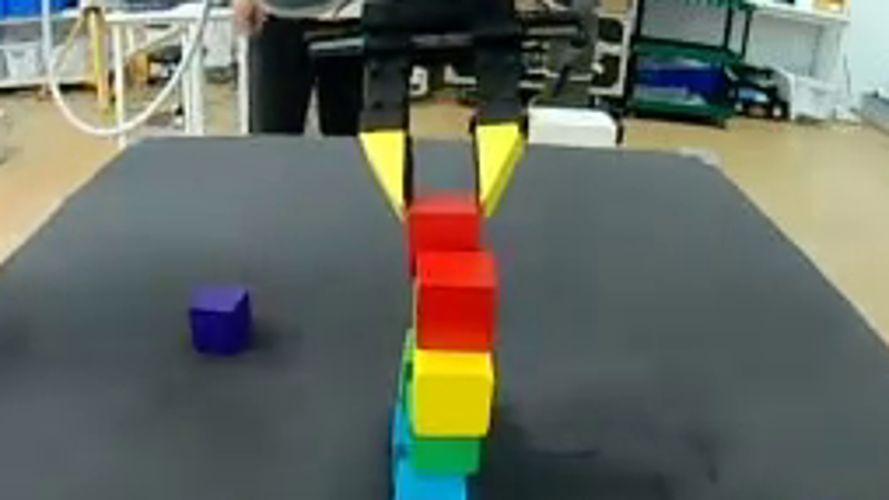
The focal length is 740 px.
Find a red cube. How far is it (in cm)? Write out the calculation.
Position in the image: (453, 291)
Opposite edges: (456, 253), (456, 351)
Size in pixels = 351 - 253 = 98 px
Physical size ~ 3.8 cm
Distance from the camera = focal length * physical size / size in pixels = 740 * 3.8 / 98 = 28.7 cm
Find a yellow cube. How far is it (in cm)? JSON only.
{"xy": [453, 386], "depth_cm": 28.0}
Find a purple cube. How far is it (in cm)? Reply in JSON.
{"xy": [222, 309], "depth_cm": 40.7}
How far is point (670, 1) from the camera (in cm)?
423.9
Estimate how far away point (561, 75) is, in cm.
269.0
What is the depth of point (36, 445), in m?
0.32
